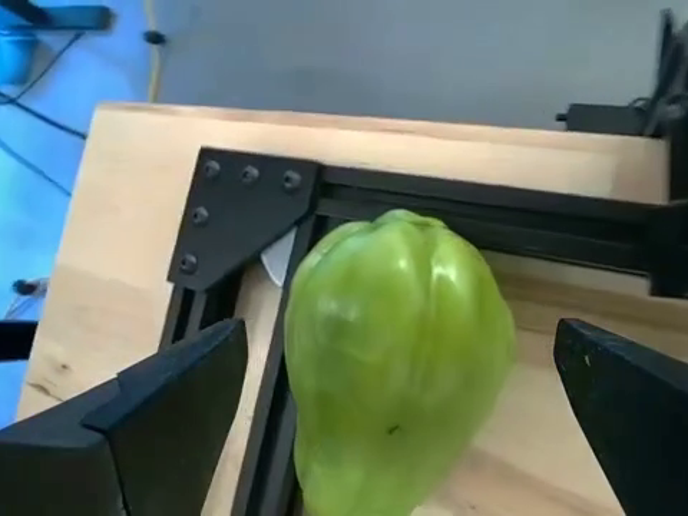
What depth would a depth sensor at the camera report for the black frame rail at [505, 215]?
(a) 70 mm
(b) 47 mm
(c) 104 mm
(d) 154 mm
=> (d)
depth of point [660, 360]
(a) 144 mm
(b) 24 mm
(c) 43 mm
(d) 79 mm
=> (d)
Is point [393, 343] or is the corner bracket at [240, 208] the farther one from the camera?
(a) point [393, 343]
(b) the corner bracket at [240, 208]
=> (b)
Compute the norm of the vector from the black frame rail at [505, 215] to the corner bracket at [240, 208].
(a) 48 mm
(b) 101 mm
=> (b)
